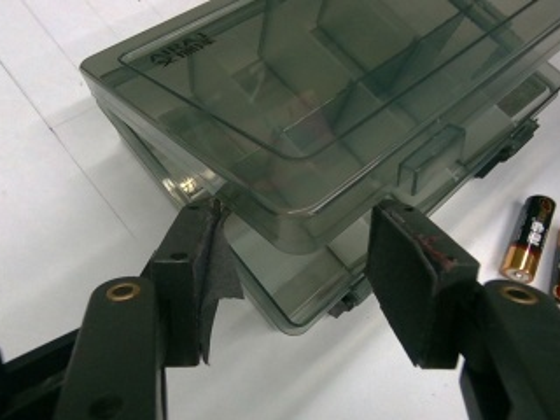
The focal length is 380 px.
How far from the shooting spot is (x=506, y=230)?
214 mm

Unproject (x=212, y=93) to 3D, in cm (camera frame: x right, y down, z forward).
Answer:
(-2.9, -5.0, 16.1)

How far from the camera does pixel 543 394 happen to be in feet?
0.166

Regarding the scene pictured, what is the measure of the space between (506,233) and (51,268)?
0.757 ft

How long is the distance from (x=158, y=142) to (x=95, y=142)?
0.059 meters

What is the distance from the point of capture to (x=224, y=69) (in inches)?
6.68

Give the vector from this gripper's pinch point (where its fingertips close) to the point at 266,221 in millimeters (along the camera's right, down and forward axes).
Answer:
(-8, -4, 21)

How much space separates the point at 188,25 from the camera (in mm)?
171

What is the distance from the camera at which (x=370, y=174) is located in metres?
0.146

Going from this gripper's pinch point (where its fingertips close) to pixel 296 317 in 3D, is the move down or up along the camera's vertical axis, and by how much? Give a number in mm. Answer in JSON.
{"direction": "down", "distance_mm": 31}

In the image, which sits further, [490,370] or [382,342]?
[382,342]

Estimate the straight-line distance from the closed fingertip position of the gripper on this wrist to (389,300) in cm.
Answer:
3.4

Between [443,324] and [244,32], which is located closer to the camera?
[443,324]

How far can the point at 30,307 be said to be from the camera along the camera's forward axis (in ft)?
0.510

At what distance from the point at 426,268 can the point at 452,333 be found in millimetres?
14

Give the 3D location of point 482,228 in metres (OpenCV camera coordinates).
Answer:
(0.109, 0.010, 0.211)

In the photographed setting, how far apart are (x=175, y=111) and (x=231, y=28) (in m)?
0.058

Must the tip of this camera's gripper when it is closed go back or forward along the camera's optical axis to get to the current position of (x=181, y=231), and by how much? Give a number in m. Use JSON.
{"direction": "back", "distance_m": 0.028}

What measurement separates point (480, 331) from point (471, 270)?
1.1 centimetres

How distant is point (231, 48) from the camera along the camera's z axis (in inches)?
6.94

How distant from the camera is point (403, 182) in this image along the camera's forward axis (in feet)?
0.503

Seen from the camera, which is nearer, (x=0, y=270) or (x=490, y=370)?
(x=490, y=370)

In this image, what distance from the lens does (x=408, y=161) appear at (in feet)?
0.503

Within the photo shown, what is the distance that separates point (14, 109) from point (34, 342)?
0.119 m

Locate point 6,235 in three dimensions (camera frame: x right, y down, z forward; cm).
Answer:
(-12.4, 1.1, 16.5)
